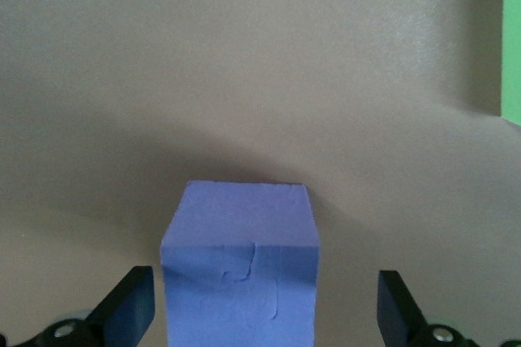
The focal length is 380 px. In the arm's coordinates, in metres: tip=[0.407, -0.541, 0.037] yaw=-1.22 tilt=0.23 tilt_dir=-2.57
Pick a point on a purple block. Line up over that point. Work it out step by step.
Purple block: pixel (240, 273)
Going straight down, the gripper lands at: (266, 288)
Error right in the image ≈ -0.009 m
Error up in the image ≈ 0.021 m
Image right, in the arm's axes = (cos(yaw), sin(yaw)) = (cos(-1.22), sin(-1.22)) = (0.344, -0.939)
Image up, in the arm's axes = (-sin(yaw), cos(yaw)) = (0.939, 0.344)
Move = error right * image right + error up * image up = -0.009 * (0.344, -0.939) + 0.021 * (0.939, 0.344) = (0.017, 0.016) m
Target = tip + move = (0.407, -0.541) + (0.017, 0.016) = (0.424, -0.525) m
Length of the move = sqrt(0.017^2 + 0.016^2) = 0.023 m
Already lined up (within 0.02 m)? 0.023 >= 0.02, so no
